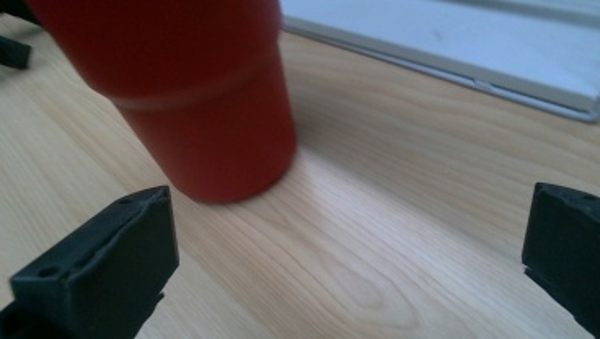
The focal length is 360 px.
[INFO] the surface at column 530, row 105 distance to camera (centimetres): 19.0
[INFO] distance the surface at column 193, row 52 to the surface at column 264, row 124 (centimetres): 4.8
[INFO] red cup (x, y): column 193, row 80
